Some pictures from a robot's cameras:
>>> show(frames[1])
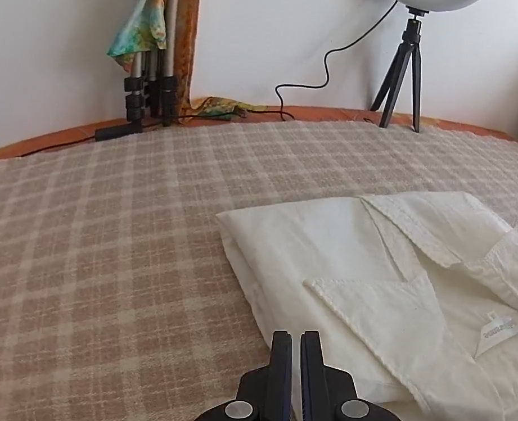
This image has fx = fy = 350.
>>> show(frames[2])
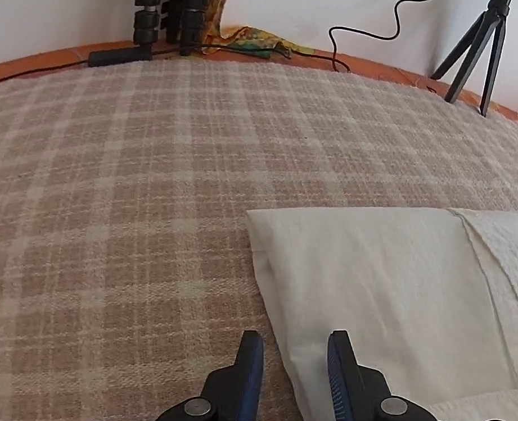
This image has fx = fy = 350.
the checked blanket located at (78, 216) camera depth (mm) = 179
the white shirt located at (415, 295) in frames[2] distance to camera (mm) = 148
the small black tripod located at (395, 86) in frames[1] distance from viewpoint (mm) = 525
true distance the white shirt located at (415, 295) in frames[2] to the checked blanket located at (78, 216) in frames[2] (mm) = 184
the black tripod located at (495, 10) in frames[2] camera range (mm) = 335
